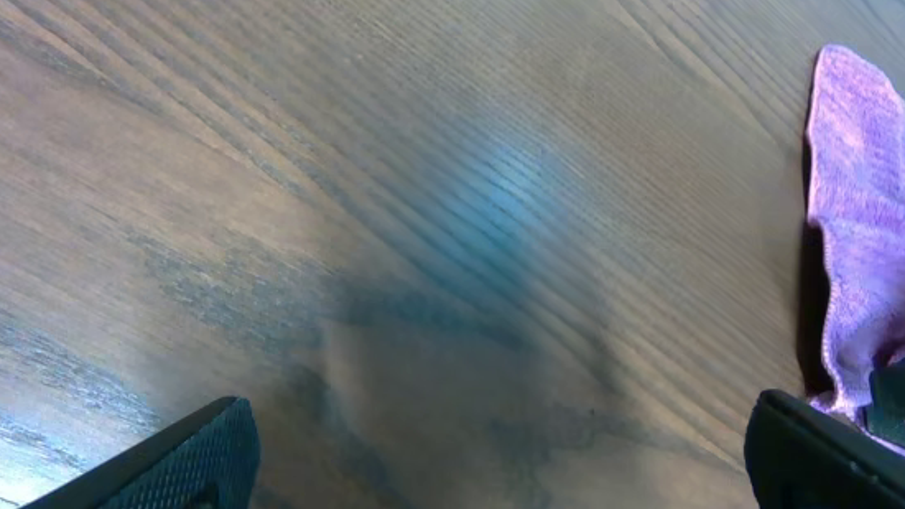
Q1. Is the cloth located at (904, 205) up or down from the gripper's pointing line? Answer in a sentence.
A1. The gripper should go down.

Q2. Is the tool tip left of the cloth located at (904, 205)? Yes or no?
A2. Yes

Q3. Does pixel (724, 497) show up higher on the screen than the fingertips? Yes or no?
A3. No.

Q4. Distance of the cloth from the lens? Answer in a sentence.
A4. The depth at the cloth is 326mm.

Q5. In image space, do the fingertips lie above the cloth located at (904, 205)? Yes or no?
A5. No.

